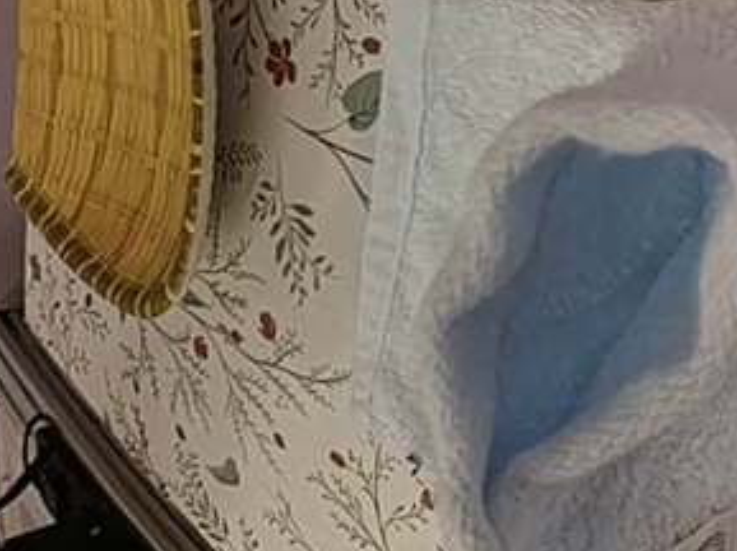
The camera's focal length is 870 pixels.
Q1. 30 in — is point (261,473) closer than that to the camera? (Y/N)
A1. Y.

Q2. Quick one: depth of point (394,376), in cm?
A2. 28.6 cm.

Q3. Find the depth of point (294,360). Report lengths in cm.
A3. 34.2 cm.

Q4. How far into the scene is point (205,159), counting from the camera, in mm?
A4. 304 mm.

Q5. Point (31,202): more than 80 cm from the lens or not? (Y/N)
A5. N.

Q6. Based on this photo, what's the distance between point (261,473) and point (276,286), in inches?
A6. 3.5 in.

